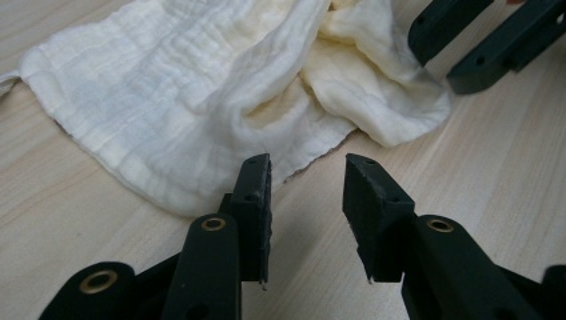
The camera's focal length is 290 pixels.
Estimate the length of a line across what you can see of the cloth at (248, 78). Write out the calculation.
Actual size ≈ 16.5 cm
Edge pixels: (76, 141), (394, 26)
Size in the image = √((394 - 76)² + (141 - 26)²) = 338 px
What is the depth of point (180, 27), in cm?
17.6
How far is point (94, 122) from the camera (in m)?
0.145
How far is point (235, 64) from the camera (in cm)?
15.9
